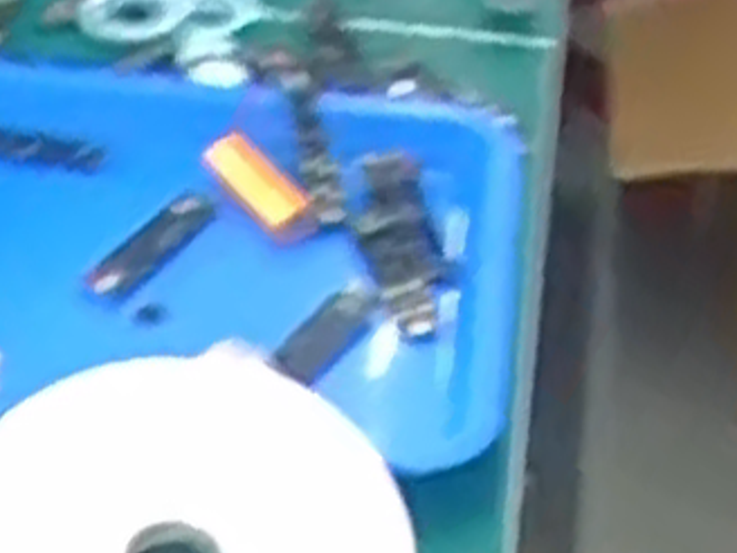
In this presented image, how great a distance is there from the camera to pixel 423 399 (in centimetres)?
73.6

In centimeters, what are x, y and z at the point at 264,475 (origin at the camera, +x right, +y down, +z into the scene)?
(-4.1, 7.8, 62.6)

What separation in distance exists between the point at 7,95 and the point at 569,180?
1102mm

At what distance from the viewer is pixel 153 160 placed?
0.860m

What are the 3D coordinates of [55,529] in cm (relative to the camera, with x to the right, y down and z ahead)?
(-11.9, 9.6, 60.3)

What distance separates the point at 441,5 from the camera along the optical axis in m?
1.031

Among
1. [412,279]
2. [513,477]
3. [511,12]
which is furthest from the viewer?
[511,12]

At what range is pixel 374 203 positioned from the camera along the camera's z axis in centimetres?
82.0

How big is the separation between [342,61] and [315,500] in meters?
0.416

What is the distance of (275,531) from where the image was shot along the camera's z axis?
0.618m

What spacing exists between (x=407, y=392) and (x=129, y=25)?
0.360 m

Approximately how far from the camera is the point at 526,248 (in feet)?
2.625

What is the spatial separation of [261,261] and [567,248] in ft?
3.611

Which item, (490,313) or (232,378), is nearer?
(232,378)

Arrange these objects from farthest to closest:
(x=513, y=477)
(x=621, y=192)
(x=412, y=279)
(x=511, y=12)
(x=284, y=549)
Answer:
(x=621, y=192), (x=511, y=12), (x=412, y=279), (x=513, y=477), (x=284, y=549)

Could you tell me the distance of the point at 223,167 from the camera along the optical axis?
83.1cm

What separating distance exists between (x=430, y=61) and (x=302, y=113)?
14.5 centimetres

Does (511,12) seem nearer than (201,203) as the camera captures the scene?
No

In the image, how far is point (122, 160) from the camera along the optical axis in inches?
33.66

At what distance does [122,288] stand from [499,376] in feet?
0.618

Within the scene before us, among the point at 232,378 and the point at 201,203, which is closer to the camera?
the point at 232,378

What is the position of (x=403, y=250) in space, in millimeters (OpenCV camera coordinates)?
(17, -13, 802)

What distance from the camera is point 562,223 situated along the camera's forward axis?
1.891 meters
